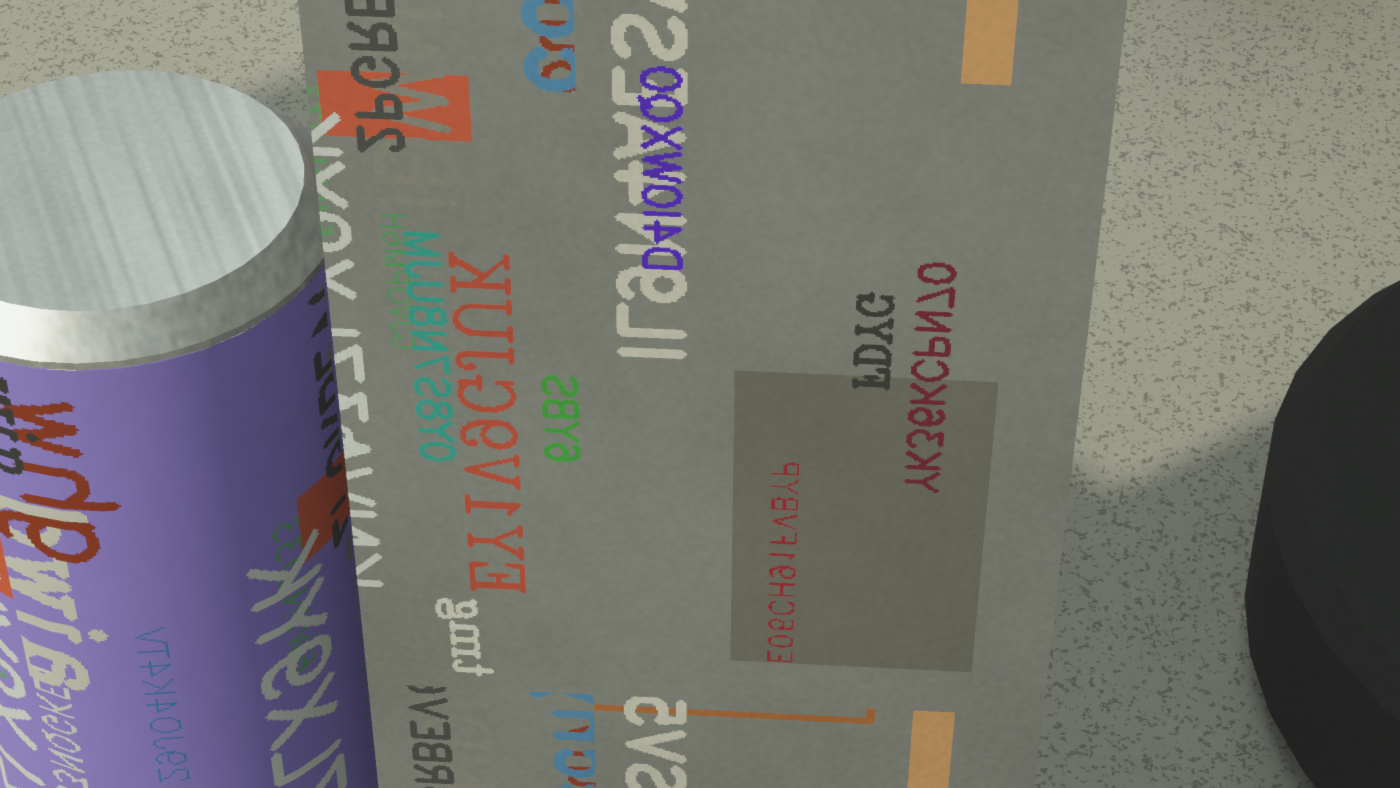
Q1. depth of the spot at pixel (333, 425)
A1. 35 cm.

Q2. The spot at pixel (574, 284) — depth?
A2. 28 cm.

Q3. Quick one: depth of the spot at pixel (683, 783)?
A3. 33 cm.

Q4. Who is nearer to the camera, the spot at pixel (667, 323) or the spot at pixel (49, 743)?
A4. The spot at pixel (667, 323).

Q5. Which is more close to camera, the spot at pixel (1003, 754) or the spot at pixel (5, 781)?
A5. The spot at pixel (1003, 754).

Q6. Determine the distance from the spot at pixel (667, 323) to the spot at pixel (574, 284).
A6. 1 cm.

